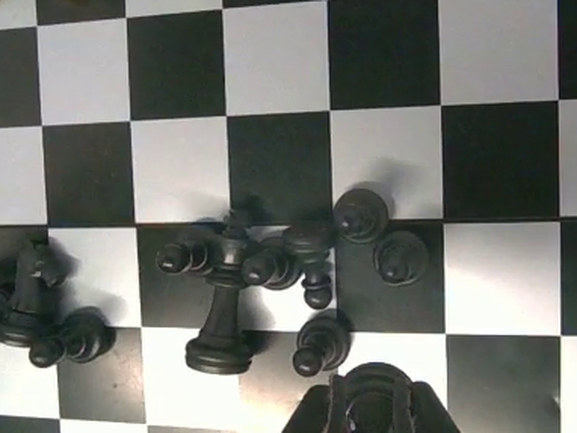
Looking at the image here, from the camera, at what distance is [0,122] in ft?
0.660

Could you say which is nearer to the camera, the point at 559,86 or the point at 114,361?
the point at 559,86

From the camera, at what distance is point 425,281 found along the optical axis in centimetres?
16.5

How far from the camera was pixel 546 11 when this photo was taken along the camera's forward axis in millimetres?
151

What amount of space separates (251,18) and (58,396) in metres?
0.136

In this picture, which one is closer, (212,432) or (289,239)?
(289,239)

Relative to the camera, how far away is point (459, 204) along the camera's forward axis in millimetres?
161

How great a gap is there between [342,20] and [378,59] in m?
0.015

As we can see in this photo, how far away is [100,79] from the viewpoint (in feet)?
0.621

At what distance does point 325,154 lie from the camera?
6.71 inches

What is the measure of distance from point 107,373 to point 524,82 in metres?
0.155

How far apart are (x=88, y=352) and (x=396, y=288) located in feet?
0.318

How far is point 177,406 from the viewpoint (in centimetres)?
19.0

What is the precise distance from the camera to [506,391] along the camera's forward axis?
161 millimetres

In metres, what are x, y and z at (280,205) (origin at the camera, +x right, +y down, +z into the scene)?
(-0.002, -0.003, 0.176)

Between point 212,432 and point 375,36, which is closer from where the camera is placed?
point 375,36

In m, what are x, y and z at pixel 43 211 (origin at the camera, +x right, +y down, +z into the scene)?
(-0.078, -0.002, 0.199)

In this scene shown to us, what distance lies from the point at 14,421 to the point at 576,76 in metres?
0.207

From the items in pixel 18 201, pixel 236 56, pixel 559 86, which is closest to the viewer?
pixel 559 86

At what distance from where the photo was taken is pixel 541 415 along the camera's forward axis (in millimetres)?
159

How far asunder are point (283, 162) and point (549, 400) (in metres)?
0.101

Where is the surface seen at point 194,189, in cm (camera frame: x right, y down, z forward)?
(-2.8, -0.8, 18.3)

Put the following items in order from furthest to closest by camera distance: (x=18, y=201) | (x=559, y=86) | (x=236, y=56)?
1. (x=18, y=201)
2. (x=236, y=56)
3. (x=559, y=86)
